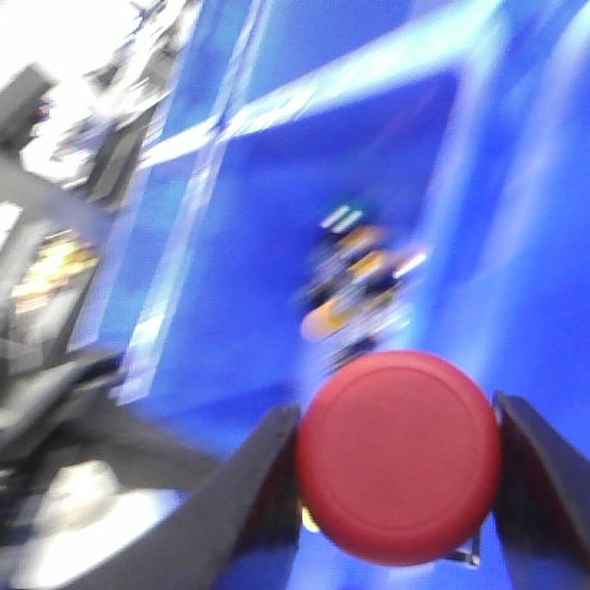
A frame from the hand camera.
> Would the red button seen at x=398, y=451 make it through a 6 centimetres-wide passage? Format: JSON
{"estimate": true}
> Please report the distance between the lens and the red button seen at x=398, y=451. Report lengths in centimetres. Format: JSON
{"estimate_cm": 10.7}
